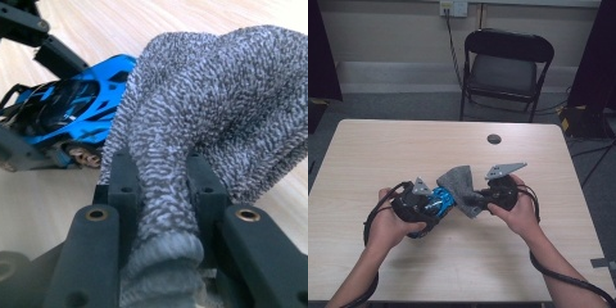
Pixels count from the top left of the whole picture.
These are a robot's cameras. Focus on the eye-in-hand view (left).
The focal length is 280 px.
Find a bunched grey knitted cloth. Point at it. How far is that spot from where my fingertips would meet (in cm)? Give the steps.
Where the fingertips would meet: at (152, 169), depth ≈ 11.2 cm
Bunched grey knitted cloth: at (236, 96), depth ≈ 9.8 cm
Forward = object depth - fingertip depth = 9.8 - 11.2 = -1.4 cm
Right of the fingertips ≈ 2.9 cm
Down from the fingertips ≈ -2.7 cm
Total distance = √(forward² + right² + down²) = √((-1.4)² + 2.9² + (-2.7)²) = 4.2 cm
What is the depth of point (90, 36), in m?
0.35
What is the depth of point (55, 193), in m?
0.22
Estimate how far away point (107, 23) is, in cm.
36.4
